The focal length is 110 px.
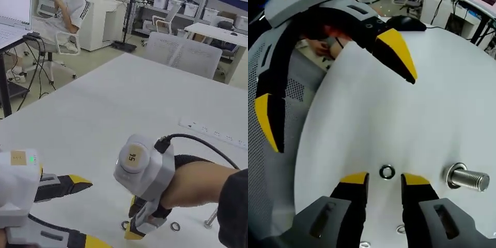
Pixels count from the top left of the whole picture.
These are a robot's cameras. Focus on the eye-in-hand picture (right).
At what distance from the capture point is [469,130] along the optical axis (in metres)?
0.119

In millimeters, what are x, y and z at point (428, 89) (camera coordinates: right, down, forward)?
(85, -54, 145)

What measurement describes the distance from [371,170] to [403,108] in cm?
9.1

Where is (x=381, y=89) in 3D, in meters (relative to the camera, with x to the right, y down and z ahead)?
(0.014, -0.051, 0.154)

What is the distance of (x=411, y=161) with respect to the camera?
12.4 cm

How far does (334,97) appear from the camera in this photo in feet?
0.530

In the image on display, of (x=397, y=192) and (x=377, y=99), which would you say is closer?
(x=397, y=192)

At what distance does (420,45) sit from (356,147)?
235 mm

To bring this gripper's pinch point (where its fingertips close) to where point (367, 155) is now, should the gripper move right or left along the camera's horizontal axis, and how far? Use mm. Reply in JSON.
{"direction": "left", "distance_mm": 20}

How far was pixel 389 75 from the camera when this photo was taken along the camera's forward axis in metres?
0.159

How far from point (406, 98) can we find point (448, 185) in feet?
0.429

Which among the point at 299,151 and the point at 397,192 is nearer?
the point at 397,192

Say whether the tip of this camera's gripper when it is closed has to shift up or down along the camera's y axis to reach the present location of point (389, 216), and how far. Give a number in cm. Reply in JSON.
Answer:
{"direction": "down", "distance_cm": 6.0}

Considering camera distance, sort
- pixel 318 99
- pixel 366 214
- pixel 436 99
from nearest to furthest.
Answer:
1. pixel 366 214
2. pixel 436 99
3. pixel 318 99

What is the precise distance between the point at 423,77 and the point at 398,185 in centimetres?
16.3

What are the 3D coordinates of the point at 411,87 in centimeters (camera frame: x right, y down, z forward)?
(5.7, -5.4, 14.9)

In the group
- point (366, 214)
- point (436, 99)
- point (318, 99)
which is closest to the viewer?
point (366, 214)

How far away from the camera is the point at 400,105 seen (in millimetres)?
144

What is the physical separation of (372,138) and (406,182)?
0.072 meters

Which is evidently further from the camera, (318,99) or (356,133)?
(318,99)

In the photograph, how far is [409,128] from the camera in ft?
0.441

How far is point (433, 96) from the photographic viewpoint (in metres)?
0.141

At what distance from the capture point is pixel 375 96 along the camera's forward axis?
152 mm

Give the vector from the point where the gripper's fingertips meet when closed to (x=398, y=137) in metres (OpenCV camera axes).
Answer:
(0.019, -0.048, 0.010)

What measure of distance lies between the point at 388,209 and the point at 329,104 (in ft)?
0.575

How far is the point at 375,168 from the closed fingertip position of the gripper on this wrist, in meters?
0.015

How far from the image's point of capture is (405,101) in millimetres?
144
